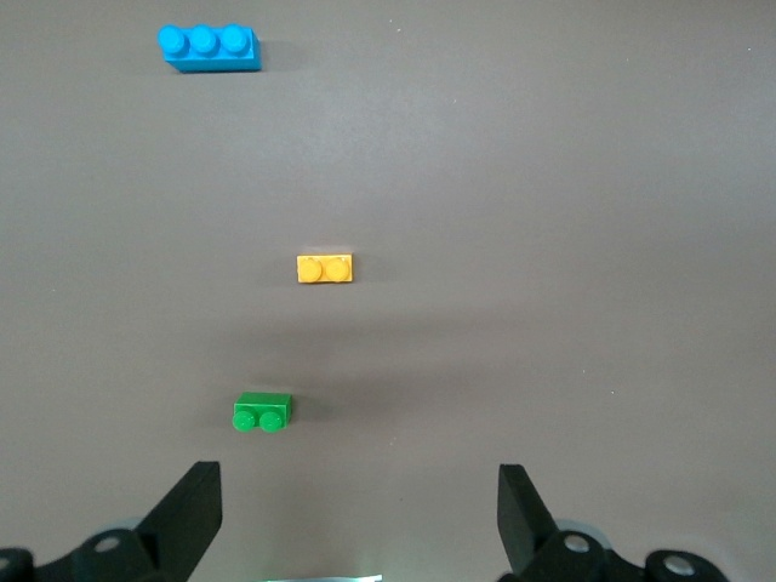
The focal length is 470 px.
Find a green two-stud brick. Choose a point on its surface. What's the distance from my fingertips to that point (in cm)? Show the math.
Where the fingertips would meet: pixel (362, 473), depth ≈ 16.4 cm
Green two-stud brick: pixel (261, 414), depth ≈ 57.1 cm
Ahead = object depth - fingertip depth = 57.1 - 16.4 = 40.7 cm
Right of the fingertips ≈ -14.8 cm
Down from the fingertips ≈ 8.1 cm
Distance = √(ahead² + right² + down²) = √(40.7² + (-14.8)² + 8.1²) = 44.1 cm
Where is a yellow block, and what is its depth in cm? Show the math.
Position in the image: (325, 268)
Edge pixels: (297, 267), (353, 267)
Apparent size = 353 - 297 = 56 px
Real size ≈ 6.4 cm
Distance = focal length × real size / apparent size = 470 × 6.4 / 56 = 53.7 cm
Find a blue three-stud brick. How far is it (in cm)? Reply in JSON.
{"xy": [210, 47], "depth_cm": 48.9}
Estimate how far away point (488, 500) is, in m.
0.655
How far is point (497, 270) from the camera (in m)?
0.597
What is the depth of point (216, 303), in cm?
58.5
